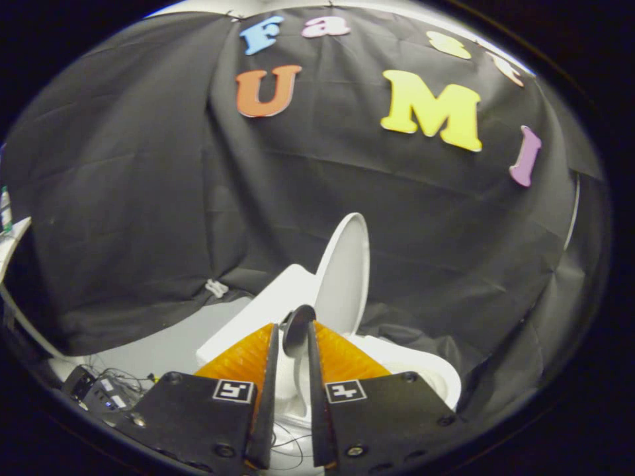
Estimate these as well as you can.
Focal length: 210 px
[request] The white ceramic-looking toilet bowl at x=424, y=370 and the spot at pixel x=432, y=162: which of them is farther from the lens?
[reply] It's the spot at pixel x=432, y=162.
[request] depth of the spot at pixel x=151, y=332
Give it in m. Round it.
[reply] 0.81 m from the camera.
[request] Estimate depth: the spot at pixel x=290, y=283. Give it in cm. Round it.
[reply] I'd estimate 50 cm.
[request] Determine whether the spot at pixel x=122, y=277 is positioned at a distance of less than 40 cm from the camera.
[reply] no
